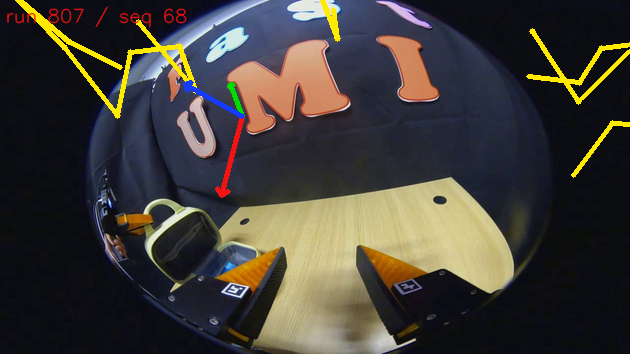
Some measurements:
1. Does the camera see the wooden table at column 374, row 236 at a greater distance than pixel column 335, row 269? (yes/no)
yes
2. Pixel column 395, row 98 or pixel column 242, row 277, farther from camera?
pixel column 395, row 98
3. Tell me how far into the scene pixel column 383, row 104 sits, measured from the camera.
approximately 38.7 cm
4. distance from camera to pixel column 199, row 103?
approximately 44.5 cm
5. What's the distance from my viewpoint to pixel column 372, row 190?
approximately 59.9 cm
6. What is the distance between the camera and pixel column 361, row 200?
approximately 60.2 cm
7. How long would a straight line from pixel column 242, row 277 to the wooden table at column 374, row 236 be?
approximately 42.0 cm
